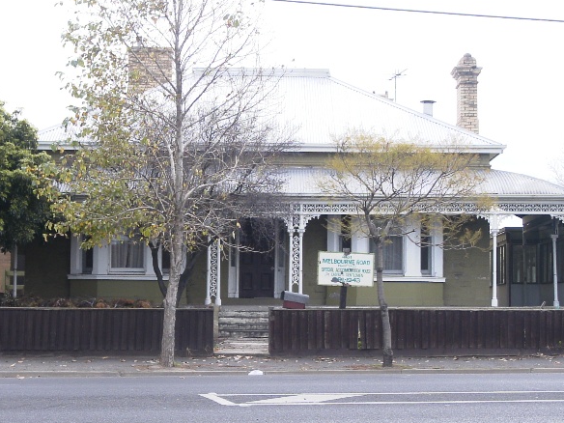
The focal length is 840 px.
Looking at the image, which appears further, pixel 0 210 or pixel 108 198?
pixel 0 210

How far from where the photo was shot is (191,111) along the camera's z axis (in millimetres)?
20305

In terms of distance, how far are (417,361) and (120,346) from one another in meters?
6.28

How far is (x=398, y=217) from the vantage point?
19229mm

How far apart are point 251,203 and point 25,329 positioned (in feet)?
19.3

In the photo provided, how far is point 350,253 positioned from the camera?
18.9 metres

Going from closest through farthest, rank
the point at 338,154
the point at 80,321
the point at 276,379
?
the point at 276,379 < the point at 80,321 < the point at 338,154

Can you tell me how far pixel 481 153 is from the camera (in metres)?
24.8

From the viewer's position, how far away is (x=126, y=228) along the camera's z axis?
1643cm

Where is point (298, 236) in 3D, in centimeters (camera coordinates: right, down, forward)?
(45, 66, 2245)

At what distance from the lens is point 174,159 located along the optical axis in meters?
16.7

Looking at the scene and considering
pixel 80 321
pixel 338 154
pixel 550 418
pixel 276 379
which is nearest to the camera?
pixel 550 418

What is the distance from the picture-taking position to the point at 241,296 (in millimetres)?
24692

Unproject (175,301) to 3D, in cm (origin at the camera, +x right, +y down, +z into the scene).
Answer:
(-212, 179, 1672)

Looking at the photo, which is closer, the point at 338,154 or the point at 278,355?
the point at 278,355

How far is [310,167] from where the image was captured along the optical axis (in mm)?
24856

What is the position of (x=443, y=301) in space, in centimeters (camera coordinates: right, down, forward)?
(466, 260, 2421)

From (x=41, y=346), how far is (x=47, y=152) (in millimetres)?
8256

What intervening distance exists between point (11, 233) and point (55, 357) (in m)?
4.29

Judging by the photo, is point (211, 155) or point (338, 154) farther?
point (338, 154)

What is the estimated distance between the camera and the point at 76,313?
17.5 metres

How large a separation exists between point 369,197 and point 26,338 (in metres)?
7.77

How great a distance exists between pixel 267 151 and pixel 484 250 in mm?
7762
